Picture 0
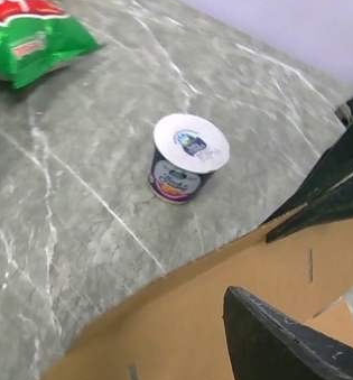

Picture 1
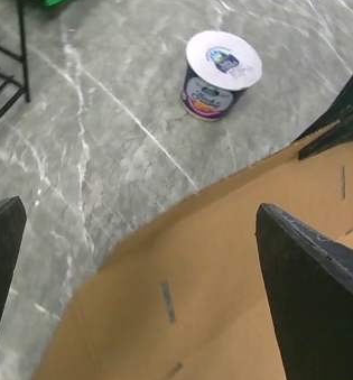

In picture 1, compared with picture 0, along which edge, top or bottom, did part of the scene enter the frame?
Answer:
bottom
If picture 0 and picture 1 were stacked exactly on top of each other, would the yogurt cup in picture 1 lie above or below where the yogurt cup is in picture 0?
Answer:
above
